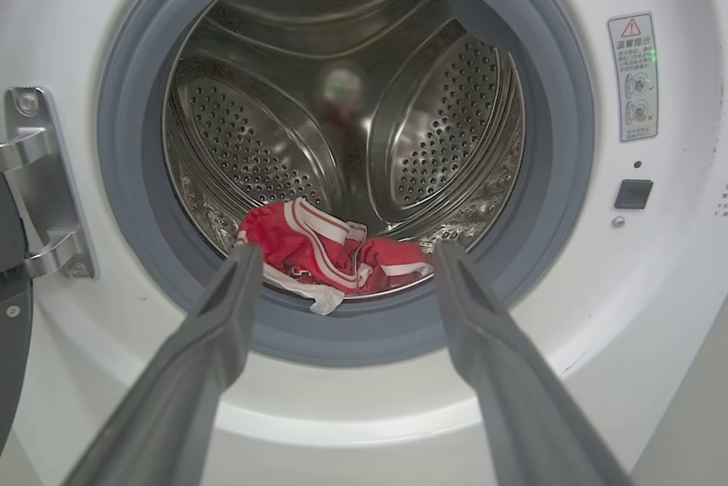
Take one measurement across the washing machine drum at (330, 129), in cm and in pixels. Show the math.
True span ~ 32.9 cm
Endpoints: (100, 133), (592, 126)
Span in the image = sqrt((592 - 100)**2 + (133 - 126)**2) = 492 px
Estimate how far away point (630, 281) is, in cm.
34.4
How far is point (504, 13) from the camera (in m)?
0.26
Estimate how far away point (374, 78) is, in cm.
65.3
